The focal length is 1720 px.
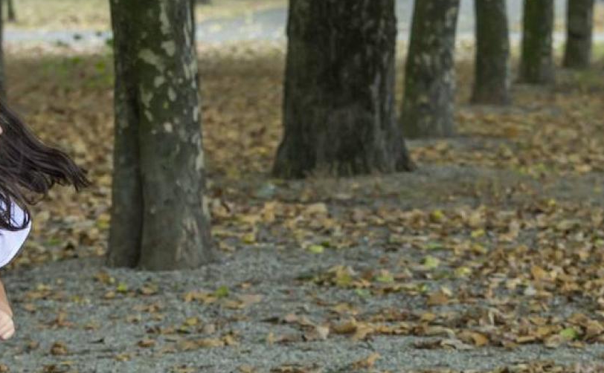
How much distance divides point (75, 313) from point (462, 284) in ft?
7.64

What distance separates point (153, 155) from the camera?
10.2 metres

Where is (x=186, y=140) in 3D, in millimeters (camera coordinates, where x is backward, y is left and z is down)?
(-10209, 687, -275)

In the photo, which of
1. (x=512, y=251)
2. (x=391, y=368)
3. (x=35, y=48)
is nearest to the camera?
(x=391, y=368)

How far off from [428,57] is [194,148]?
6034mm

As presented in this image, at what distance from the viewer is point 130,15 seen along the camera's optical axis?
32.8 feet

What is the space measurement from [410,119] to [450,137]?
0.42 metres

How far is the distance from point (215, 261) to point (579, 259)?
230 centimetres

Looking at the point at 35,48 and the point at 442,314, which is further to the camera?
the point at 35,48

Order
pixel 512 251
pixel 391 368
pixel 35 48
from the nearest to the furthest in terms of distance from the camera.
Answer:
pixel 391 368 → pixel 512 251 → pixel 35 48

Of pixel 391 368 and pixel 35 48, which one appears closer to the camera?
pixel 391 368

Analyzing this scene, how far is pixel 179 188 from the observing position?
10291 mm

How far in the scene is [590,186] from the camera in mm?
13769

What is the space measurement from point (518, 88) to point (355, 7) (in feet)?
30.2

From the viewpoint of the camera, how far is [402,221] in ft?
39.8

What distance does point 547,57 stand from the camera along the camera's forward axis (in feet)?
73.0

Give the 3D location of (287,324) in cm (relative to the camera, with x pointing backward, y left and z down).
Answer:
(-937, 8, 75)

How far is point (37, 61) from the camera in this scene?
1044 inches

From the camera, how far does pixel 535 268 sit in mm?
10547

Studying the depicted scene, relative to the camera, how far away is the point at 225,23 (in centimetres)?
3554

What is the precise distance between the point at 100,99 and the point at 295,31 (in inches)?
316

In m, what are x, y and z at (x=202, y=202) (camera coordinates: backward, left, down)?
(-10.51, 0.61, 0.10)
